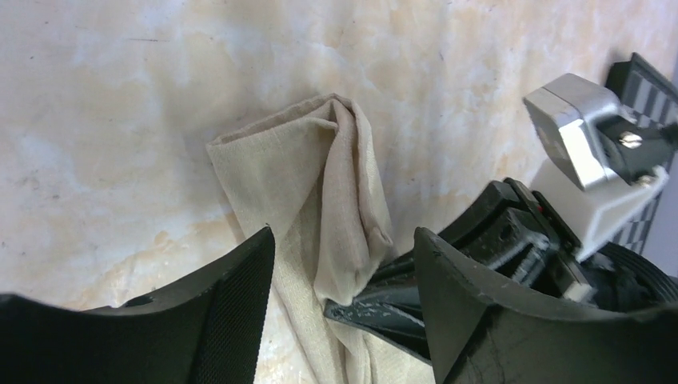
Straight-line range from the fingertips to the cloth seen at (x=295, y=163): 5.1 centimetres.
